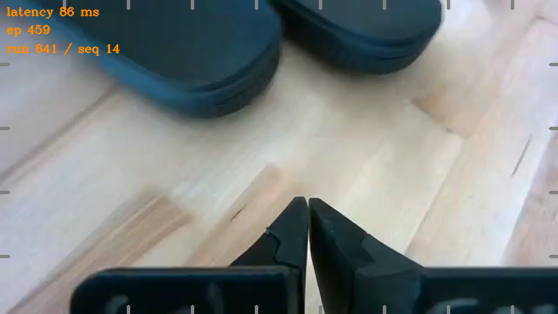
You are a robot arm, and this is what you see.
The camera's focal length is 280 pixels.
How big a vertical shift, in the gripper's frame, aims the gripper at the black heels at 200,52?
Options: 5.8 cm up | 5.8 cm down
5.8 cm up

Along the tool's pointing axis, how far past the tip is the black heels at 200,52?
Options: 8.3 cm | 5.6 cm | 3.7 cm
5.6 cm

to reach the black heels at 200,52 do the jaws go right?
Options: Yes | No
No

